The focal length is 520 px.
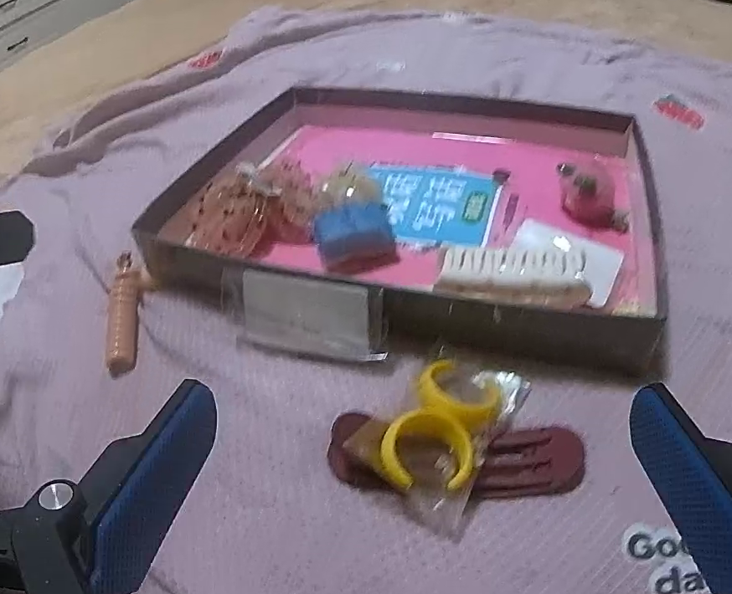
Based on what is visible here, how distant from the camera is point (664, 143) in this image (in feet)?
1.213

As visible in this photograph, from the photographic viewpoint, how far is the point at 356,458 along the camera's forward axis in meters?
0.198

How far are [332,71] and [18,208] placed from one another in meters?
0.372

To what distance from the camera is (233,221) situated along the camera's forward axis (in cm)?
30.7

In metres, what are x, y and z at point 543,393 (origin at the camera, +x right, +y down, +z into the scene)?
(0.083, 0.047, 0.230)

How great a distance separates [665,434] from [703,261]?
0.236 metres

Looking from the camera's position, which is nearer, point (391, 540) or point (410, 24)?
point (391, 540)

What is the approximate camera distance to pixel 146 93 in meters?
0.524

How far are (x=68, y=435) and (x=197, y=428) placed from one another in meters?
0.189

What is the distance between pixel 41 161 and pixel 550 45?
0.622 metres

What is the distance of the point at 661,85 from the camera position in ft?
1.502

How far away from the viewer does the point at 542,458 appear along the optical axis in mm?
202

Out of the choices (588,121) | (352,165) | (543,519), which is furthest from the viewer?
(588,121)

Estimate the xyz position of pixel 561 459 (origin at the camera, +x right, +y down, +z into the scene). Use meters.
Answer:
(0.080, 0.071, 0.199)

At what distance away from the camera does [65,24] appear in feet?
6.323

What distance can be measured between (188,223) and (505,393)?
0.241 m

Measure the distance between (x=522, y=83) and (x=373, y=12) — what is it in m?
0.315

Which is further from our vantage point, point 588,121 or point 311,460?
point 588,121

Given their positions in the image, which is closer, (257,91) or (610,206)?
(610,206)

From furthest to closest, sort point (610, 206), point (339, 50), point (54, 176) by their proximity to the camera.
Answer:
point (339, 50)
point (54, 176)
point (610, 206)

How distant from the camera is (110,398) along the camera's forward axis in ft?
0.843

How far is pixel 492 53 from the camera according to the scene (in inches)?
21.39

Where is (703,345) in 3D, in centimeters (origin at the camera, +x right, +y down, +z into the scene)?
(17.4, 3.0, 22.7)
